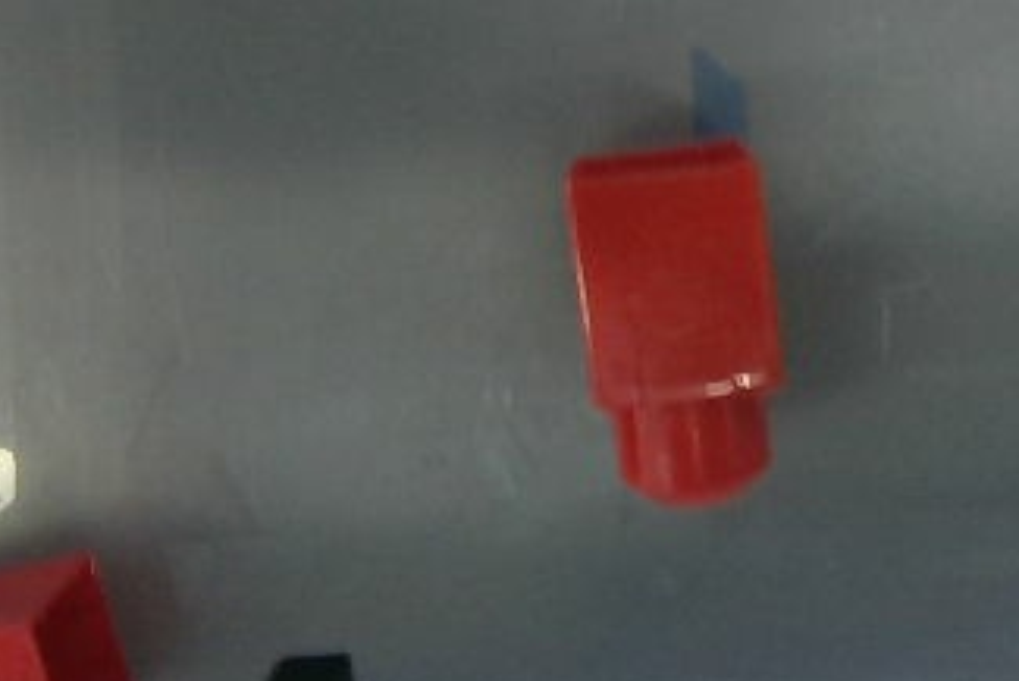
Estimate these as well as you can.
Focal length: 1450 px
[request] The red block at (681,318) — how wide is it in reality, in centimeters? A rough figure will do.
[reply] 3 cm
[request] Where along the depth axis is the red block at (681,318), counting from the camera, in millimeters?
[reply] 234 mm
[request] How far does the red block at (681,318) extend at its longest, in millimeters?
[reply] 59 mm
